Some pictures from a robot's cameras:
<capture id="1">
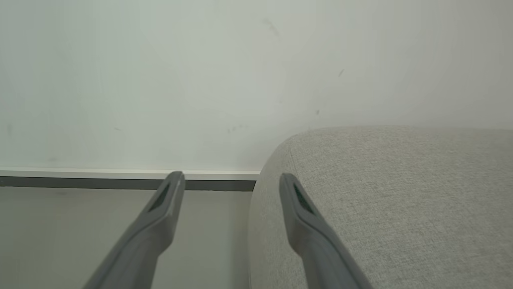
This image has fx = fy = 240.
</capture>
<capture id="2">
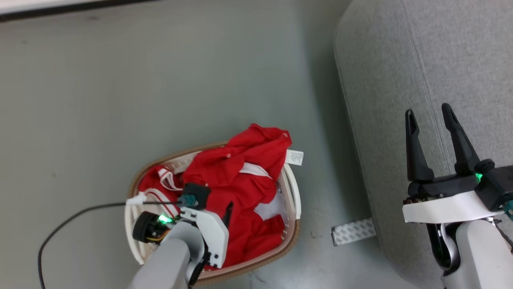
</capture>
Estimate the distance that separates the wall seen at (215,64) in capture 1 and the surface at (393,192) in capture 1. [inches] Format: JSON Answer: {"estimate_in": 16.3}
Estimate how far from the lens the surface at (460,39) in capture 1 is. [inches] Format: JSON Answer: {"estimate_in": 21.0}
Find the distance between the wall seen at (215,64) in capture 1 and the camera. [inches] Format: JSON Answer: {"estimate_in": 20.3}
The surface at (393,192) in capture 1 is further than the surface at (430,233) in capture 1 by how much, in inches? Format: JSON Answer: {"estimate_in": 1.6}
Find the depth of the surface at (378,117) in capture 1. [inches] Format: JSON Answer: {"estimate_in": 24.4}
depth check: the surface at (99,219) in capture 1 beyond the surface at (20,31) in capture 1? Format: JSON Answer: {"estimate": true}
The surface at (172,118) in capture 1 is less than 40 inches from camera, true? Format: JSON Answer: {"estimate": true}
